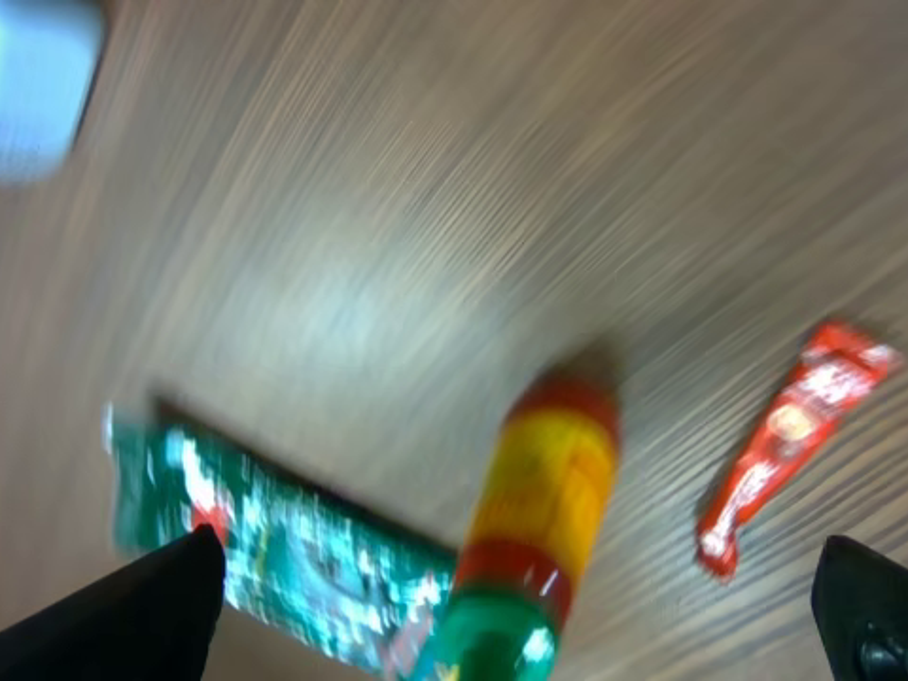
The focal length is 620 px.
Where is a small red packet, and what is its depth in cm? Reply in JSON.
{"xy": [846, 362], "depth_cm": 28.0}
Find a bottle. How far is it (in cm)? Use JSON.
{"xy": [526, 555], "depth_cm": 23.7}
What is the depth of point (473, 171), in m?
0.295
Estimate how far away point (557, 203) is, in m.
0.292
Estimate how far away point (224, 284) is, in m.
0.357
